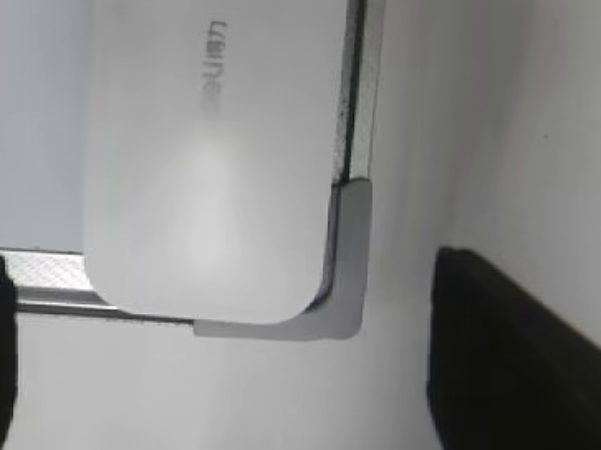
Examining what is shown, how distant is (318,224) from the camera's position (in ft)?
0.694

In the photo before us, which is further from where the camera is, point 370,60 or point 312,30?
point 370,60

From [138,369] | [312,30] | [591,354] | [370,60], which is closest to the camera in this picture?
[591,354]

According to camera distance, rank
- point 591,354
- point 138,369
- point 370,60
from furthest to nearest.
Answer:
point 138,369
point 370,60
point 591,354

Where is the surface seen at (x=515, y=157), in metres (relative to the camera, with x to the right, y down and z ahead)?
(0.063, -0.020, 0.246)

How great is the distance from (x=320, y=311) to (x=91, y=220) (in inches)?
2.85

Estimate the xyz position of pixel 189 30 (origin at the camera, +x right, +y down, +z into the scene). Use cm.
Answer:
(-2.8, -4.9, 20.2)

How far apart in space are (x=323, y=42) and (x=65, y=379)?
137mm

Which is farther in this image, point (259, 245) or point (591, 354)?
point (259, 245)

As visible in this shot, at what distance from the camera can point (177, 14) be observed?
0.658ft

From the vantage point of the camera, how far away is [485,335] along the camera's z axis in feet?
0.343

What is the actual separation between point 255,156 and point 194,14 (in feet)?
0.130

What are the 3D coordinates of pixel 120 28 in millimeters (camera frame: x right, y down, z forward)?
(-46, -50, 202)

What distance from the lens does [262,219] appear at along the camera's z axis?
0.693ft

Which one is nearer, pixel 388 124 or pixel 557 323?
pixel 557 323

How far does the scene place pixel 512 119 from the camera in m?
0.242

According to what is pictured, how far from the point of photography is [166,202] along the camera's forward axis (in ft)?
0.692

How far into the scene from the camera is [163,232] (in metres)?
0.212

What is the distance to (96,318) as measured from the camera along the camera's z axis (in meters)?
0.253

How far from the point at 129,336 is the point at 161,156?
2.86 inches

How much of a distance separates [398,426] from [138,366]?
83 mm

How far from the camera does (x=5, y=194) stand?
0.769 ft

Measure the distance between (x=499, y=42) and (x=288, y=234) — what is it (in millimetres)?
85
